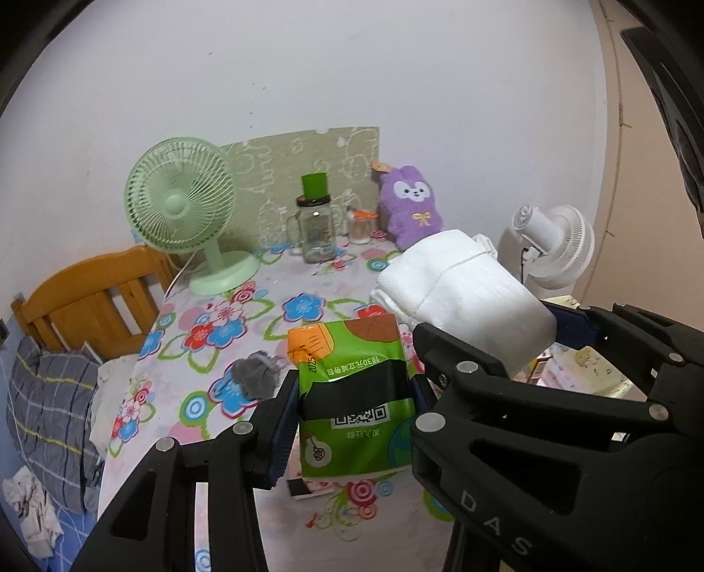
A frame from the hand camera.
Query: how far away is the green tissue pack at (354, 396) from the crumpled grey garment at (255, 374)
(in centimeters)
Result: Estimated: 23 cm.
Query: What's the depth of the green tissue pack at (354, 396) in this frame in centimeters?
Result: It's about 10 cm away.
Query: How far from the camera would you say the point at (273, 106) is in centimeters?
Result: I'd estimate 47 cm.
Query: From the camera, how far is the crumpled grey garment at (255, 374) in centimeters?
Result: Approximately 30 cm.
